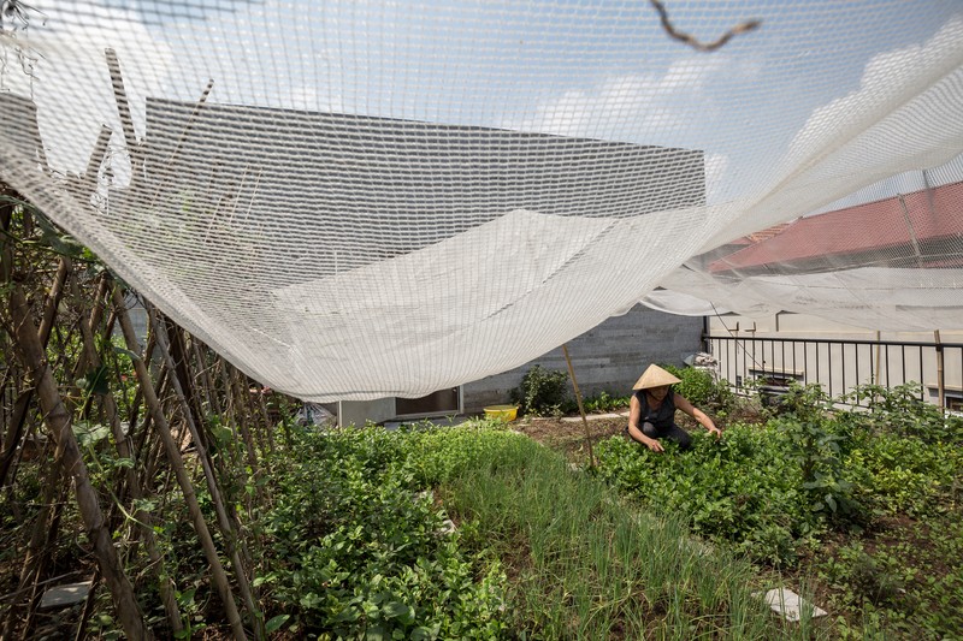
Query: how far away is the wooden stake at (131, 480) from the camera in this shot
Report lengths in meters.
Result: It's about 2.24 meters away.
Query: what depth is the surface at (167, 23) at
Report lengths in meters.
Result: I'd estimate 1.42 meters.
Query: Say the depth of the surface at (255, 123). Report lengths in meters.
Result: 1.60 meters.
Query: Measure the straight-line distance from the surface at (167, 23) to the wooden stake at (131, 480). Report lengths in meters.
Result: Somewhere around 1.63 meters.
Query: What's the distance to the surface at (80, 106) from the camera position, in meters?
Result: 1.50 meters or so.
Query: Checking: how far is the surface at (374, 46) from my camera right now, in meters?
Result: The surface at (374, 46) sits about 1.50 meters away.
